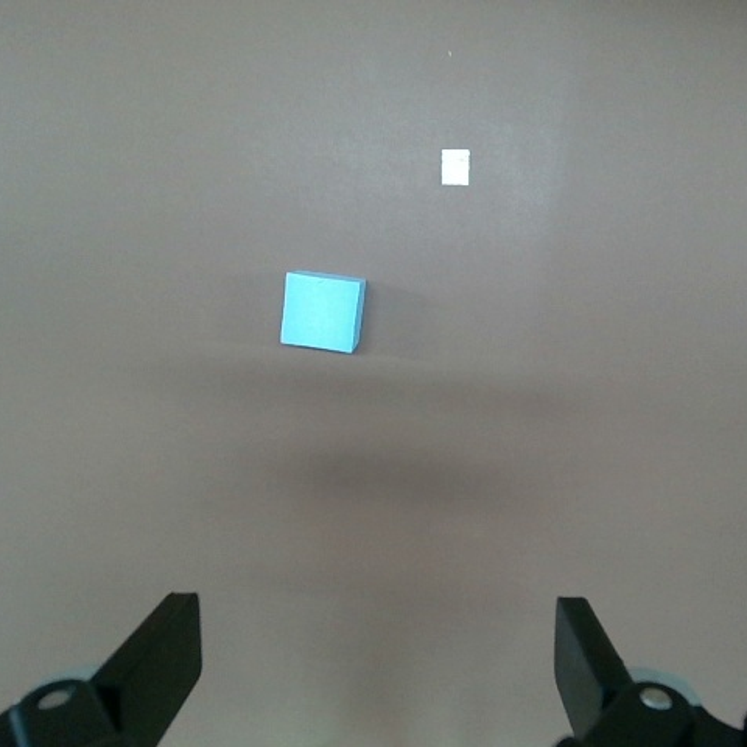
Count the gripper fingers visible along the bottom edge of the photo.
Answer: There are two gripper fingers visible.
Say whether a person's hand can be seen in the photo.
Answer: No, there is no person's hand in view.
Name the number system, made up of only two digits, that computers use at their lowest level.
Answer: Binary
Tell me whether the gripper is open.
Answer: Yes, the gripper's fingers are spread wide apart.
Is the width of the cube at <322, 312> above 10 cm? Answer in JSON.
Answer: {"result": false}
